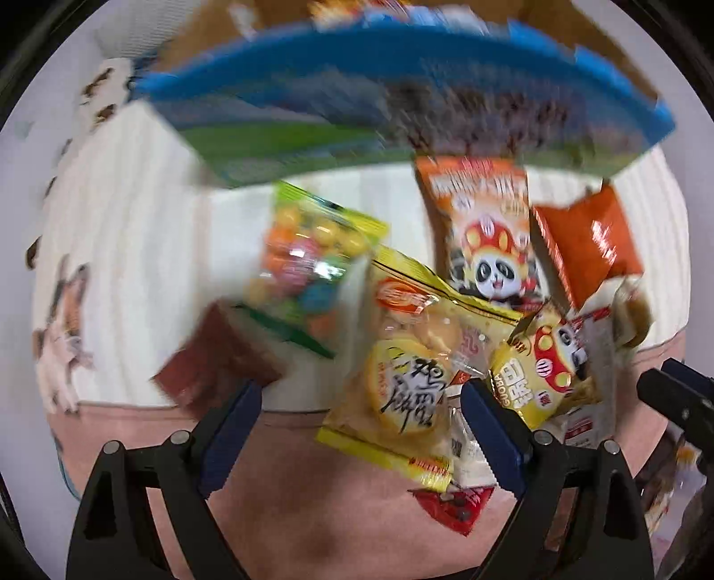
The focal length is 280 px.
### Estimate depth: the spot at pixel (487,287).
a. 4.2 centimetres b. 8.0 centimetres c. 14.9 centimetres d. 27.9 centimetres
c

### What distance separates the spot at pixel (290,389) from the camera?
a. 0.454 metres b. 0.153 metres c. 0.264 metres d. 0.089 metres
b

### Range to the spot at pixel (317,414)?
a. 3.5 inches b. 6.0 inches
b

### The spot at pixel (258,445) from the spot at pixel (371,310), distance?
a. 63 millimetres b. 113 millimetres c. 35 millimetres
b

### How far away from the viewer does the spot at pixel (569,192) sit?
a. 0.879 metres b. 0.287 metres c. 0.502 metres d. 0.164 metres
d

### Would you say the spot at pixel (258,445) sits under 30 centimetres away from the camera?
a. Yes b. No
a

